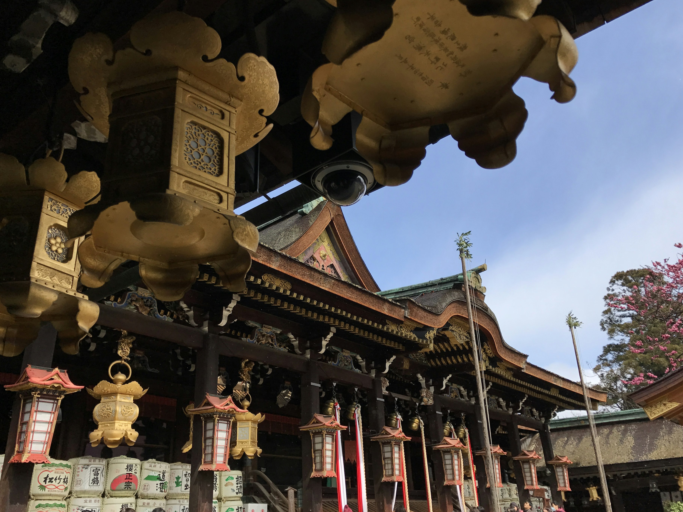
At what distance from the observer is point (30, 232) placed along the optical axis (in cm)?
260

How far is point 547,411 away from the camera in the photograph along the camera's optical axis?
18.0 metres

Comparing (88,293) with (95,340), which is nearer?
(88,293)

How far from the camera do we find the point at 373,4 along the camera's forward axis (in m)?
1.27

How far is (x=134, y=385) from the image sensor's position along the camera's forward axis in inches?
278

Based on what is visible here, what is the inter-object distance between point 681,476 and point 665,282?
14406 millimetres

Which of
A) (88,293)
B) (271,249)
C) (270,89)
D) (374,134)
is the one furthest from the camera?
(271,249)

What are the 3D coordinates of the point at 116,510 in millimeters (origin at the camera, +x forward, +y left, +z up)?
(7021, 2942, -3338)

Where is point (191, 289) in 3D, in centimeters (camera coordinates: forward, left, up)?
(791, 219, -49)

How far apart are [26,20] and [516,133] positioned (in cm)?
221

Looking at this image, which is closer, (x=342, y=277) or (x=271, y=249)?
(x=271, y=249)

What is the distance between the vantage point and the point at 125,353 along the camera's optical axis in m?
7.38

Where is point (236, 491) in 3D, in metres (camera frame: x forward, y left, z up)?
(8.09, 1.59, -3.55)

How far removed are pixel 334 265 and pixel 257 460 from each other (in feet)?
15.1

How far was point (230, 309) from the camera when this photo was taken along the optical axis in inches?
321

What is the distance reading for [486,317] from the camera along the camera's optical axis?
12.1m

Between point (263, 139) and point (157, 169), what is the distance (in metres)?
1.56

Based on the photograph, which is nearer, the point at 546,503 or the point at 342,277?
the point at 342,277

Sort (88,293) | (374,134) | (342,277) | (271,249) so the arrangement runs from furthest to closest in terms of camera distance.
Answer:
(342,277) > (271,249) > (88,293) > (374,134)

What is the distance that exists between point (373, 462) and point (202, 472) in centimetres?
444

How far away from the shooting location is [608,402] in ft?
98.3

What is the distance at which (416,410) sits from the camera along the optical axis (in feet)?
43.6

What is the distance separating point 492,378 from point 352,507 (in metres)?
4.83
